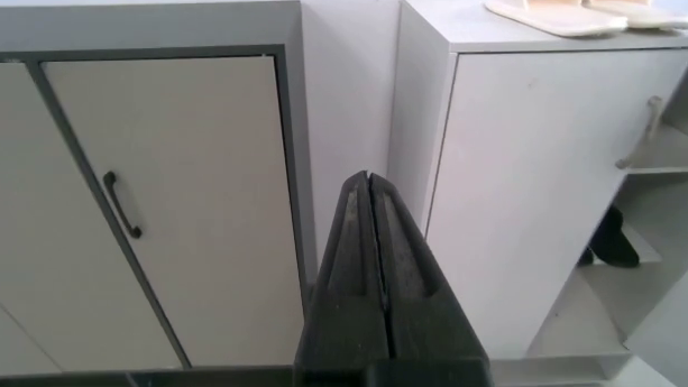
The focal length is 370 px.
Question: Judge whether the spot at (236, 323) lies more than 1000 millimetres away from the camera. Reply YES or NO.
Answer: NO

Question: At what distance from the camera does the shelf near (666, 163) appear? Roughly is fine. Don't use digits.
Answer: five hundred seventy millimetres

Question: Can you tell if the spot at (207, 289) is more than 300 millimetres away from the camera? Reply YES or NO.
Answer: YES

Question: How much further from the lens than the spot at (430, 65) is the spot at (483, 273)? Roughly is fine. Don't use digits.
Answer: one hundred forty-four millimetres

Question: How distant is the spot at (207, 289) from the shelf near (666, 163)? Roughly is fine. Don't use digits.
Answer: seven hundred thirty-two millimetres

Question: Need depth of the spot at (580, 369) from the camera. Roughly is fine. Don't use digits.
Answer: eight hundred forty-five millimetres

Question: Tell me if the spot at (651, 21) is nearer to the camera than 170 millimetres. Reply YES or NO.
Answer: NO

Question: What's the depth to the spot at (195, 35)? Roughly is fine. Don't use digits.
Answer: four hundred six millimetres

